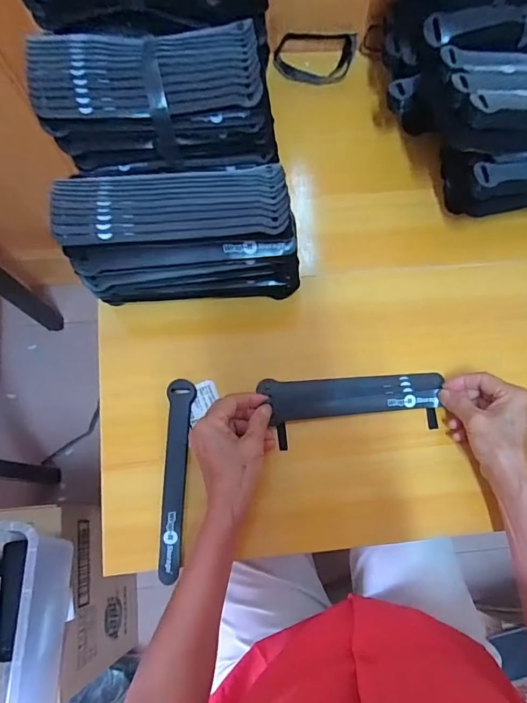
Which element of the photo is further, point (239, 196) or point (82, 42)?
point (82, 42)

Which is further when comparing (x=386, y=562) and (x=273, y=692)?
(x=386, y=562)

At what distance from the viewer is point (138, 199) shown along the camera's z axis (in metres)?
0.429

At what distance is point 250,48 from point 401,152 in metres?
0.204

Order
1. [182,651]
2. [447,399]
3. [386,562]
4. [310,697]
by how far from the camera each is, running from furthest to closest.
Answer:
1. [386,562]
2. [447,399]
3. [182,651]
4. [310,697]

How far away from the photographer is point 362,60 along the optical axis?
0.597 m

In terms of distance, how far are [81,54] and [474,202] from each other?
0.390 m

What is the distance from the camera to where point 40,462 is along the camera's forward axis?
39.14 inches

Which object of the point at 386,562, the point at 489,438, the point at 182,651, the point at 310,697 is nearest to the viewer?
the point at 310,697

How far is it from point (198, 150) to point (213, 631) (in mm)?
474

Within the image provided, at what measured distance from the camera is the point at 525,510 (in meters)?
0.325

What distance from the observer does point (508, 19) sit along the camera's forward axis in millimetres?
457

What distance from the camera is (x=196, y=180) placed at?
1.430 feet

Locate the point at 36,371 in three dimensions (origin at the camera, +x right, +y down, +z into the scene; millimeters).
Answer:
(-510, 79, 1073)

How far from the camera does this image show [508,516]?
34.1 cm

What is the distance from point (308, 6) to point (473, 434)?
0.516m

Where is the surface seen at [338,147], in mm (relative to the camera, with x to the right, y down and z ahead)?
(100, -227, 563)

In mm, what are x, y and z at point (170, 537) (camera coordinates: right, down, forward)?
(-86, 187, 392)

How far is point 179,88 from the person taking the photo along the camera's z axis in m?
0.461

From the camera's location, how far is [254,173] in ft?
1.423

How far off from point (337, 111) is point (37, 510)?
2.238 ft

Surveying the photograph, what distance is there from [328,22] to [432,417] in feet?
1.570

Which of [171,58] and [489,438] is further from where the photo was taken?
[171,58]
